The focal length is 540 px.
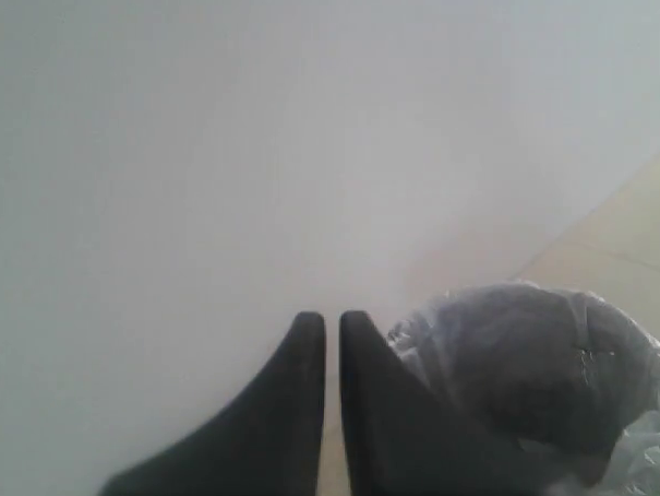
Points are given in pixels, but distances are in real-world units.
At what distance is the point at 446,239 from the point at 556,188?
0.264m

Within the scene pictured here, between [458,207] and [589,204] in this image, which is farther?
[589,204]

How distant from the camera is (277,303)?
2.079ft

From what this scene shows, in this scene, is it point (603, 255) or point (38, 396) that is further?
point (603, 255)

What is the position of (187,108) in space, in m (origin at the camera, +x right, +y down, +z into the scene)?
(-0.130, -0.127, 0.488)

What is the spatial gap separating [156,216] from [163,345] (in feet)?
0.454

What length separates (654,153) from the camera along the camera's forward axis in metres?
1.070

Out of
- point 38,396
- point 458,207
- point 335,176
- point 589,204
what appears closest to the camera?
point 38,396

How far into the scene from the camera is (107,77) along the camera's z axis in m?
0.439

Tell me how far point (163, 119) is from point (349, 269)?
1.015 ft

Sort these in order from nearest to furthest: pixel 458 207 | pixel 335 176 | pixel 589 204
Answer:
pixel 335 176 → pixel 458 207 → pixel 589 204

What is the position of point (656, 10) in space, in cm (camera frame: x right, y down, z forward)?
(55.8, -40.6, 90.8)

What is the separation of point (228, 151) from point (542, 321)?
1.205 feet

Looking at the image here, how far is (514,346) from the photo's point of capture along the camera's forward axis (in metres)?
0.597

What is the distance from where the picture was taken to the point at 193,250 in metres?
0.542

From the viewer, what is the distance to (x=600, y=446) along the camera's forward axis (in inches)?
20.12

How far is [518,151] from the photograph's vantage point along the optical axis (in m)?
0.826

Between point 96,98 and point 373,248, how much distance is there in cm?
38.5

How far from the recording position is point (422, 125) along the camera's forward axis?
26.95 inches

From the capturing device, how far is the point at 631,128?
99.1cm

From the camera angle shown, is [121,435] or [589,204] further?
[589,204]

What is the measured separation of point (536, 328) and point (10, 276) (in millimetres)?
500

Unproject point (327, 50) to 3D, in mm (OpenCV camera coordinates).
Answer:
(-2, -208, 561)
